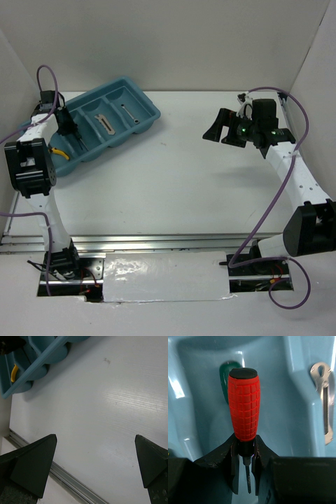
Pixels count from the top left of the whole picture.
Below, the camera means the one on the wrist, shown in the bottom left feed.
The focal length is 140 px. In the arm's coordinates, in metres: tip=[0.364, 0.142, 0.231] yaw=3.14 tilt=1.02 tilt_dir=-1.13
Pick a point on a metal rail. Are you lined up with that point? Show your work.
Metal rail: at (72, 481)
Going straight down, the gripper lands at: (151, 429)
Error right in the image ~ -0.271 m
Error up in the image ~ -0.191 m
Image right, in the arm's axes = (cos(yaw), sin(yaw)) = (cos(3.14), sin(3.14)) = (-1.000, 0.002)
Image up, in the arm's axes = (-sin(yaw), cos(yaw)) = (-0.002, -1.000)
Move = error right * image right + error up * image up = -0.271 * (-1.000, 0.002) + (-0.191) * (-0.002, -1.000) = (0.271, 0.190) m
Goal = tip + move = (0.364, 0.142) + (0.271, 0.190) = (0.635, 0.332) m
Distance to move = sqrt(0.271**2 + 0.190**2) = 0.331 m
Lined up (within 0.02 m)? 0.331 >= 0.02, so no
